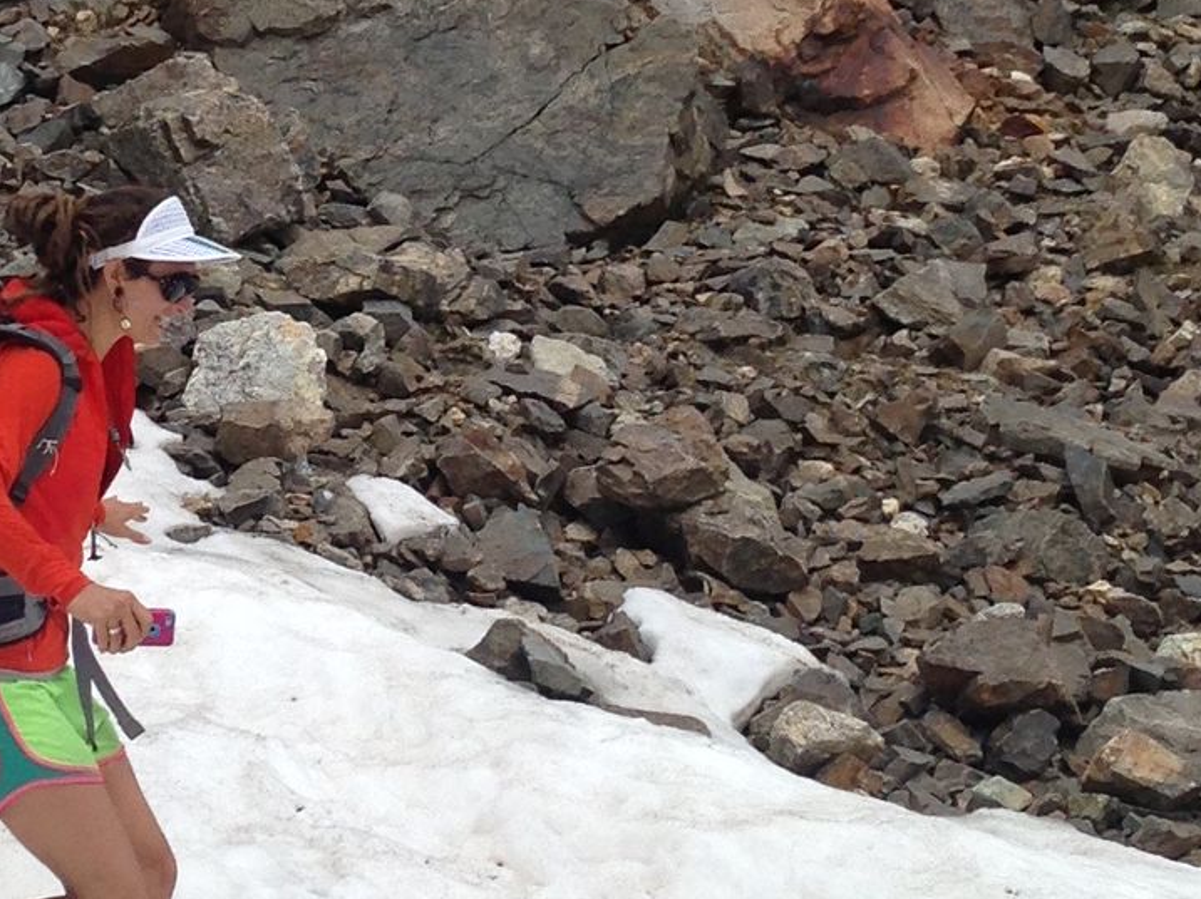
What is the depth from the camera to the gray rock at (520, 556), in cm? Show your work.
Edge pixels: (467, 571), (562, 570)
Actual size across the line of sight ≈ 26.1 cm
Size in the image = √((562 - 467)² + (571 - 570)²) = 95 px
Focal length ≈ 3020 px
Distance from the camera = focal length · actual size / size in the image = 3020 · 26.1 / 95 = 829.7 cm
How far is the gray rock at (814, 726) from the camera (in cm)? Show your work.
Edge pixels: (766, 687), (878, 769)
Actual size across the line of sight ≈ 35.1 cm
Size in the image = √((878 - 766)² + (769 - 687)²) = 139 px
Distance from the camera = focal length · actual size / size in the image = 3020 · 35.1 / 139 = 762.6 cm
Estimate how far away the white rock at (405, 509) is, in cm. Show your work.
Edge pixels: (348, 479), (446, 543)
Actual size across the line of sight ≈ 32.6 cm
Size in the image = √((446 - 348)² + (543 - 479)²) = 117 px
Distance from the camera = focal length · actual size / size in the image = 3020 · 32.6 / 117 = 841.5 cm
